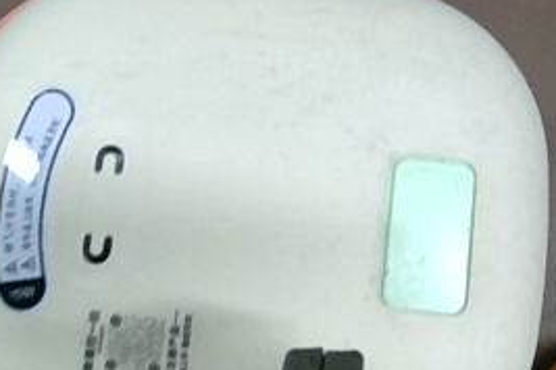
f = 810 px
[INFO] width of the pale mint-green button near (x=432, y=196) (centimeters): 2.5
